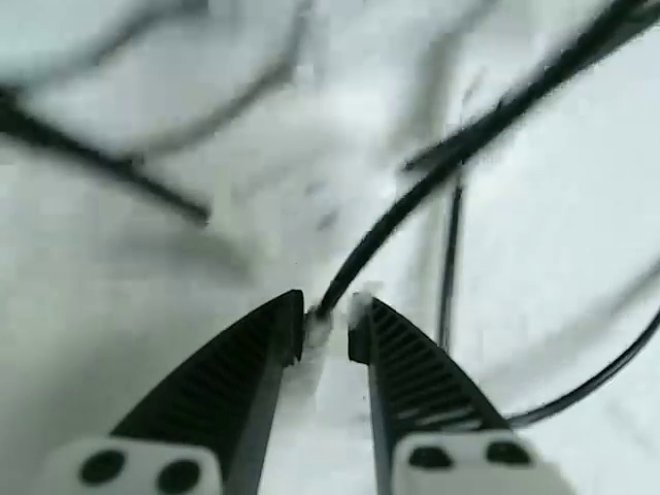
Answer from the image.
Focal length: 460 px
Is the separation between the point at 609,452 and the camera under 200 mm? Yes.
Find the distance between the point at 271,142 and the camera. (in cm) That's 16.2 cm.
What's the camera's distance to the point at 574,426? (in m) Depth: 0.159 m.
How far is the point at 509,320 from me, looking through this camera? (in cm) The camera is 16.1 cm from the point at 509,320.
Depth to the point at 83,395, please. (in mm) Roughly 156 mm from the viewpoint.
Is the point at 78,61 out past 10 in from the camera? No.
